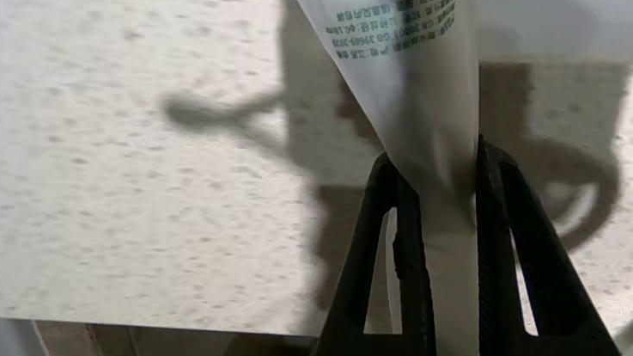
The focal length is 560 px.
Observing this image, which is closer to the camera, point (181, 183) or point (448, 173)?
point (448, 173)

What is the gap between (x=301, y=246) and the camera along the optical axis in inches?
9.24

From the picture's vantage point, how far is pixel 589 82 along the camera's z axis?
18.1 centimetres

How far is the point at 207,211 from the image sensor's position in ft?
0.776

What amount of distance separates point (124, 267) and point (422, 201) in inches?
6.83

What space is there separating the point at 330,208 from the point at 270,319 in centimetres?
6.7

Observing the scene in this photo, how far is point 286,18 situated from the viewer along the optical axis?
7.61 inches

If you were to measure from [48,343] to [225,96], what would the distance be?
1.930ft

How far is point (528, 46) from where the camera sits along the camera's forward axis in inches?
7.11

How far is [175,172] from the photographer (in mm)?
231

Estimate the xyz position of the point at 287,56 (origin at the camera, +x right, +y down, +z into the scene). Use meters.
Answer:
(-0.009, -0.042, 0.199)

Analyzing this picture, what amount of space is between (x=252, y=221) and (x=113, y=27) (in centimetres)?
8.7

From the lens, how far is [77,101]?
8.90 inches

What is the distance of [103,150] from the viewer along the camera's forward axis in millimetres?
234

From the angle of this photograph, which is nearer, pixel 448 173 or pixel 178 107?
pixel 448 173

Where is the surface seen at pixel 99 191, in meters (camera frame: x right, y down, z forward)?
(-0.087, 0.006, 0.243)

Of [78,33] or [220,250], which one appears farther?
[220,250]
